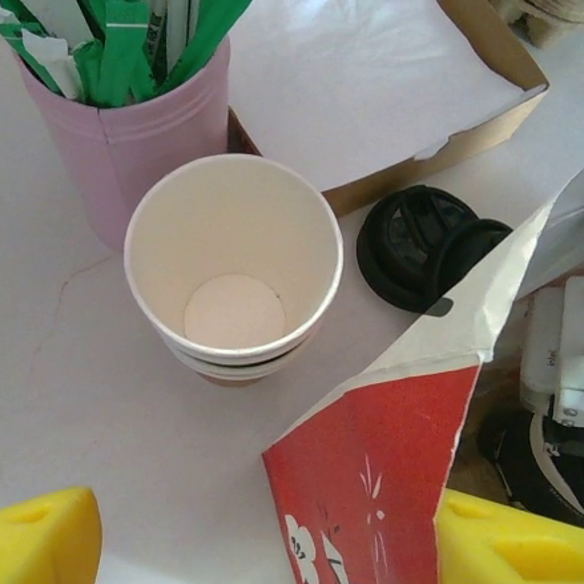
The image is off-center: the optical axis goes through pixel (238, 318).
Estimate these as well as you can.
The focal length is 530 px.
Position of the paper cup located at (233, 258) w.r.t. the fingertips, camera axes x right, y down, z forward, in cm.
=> (-0.5, -6.9, 20.5)
